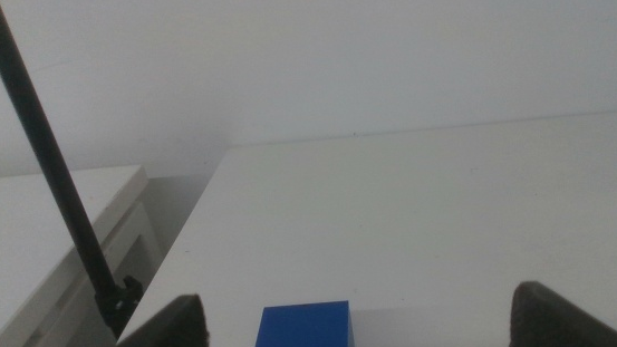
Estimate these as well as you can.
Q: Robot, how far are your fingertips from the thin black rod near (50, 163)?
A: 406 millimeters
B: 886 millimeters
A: A: 406 millimeters
